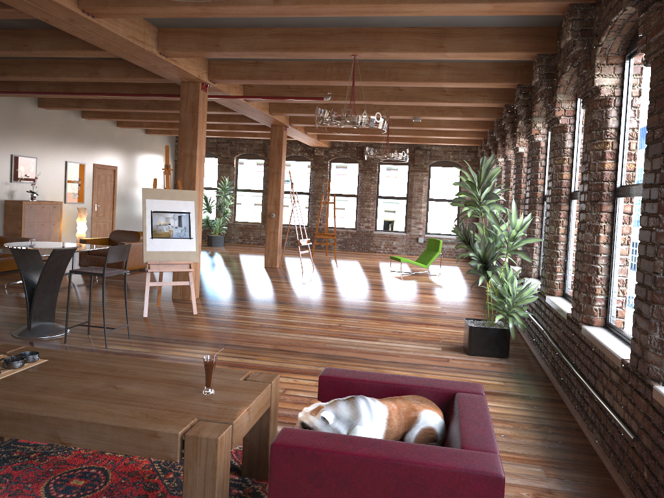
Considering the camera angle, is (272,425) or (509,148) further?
(509,148)

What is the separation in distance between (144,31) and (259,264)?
24.0 ft

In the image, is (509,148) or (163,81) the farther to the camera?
(509,148)

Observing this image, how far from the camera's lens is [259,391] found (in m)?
2.89

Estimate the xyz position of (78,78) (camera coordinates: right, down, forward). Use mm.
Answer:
(-3729, -2116, 8460)

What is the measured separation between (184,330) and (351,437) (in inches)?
176

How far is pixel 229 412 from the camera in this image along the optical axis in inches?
102

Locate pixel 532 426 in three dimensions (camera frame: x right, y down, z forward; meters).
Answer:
(1.42, 1.45, 4.07)

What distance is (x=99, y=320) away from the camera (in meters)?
6.68

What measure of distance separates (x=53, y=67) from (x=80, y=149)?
17.0 ft

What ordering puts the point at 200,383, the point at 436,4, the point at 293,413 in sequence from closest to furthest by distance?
the point at 200,383 < the point at 293,413 < the point at 436,4

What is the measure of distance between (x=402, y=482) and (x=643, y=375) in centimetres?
171

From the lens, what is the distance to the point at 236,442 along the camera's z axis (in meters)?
2.51

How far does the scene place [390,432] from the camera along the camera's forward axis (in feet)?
8.52

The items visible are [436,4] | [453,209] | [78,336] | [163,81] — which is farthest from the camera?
[453,209]

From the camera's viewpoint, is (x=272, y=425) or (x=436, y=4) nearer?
(x=272, y=425)

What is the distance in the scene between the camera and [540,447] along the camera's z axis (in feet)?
12.2

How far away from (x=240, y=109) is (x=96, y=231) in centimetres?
606

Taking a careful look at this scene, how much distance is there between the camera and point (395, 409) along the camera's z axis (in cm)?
265

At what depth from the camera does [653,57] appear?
3.16 meters

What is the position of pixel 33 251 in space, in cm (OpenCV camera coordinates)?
(-316, 30, 607)

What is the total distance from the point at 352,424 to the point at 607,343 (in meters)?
2.11

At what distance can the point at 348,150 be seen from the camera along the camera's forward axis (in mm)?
16955
